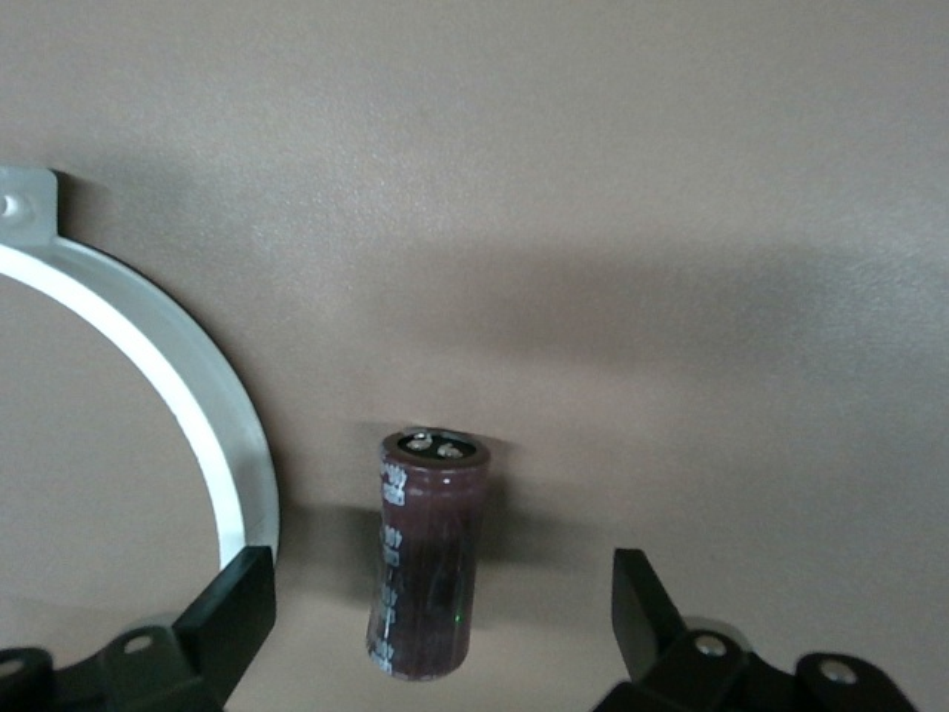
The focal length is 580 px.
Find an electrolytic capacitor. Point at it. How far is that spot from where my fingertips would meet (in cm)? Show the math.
Where the fingertips would meet: at (443, 579), depth ≈ 16.4 cm
Electrolytic capacitor: at (433, 467), depth ≈ 14.3 cm
Forward = object depth - fingertip depth = 14.3 - 16.4 = -2.1 cm
Right of the fingertips ≈ -0.1 cm
Down from the fingertips ≈ -3.6 cm
Distance = √(forward² + right² + down²) = √((-2.1)² + (-0.1)² + (-3.6)²) = 4.2 cm
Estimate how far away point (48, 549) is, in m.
0.185
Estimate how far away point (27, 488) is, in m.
0.182
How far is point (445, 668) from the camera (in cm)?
15.4
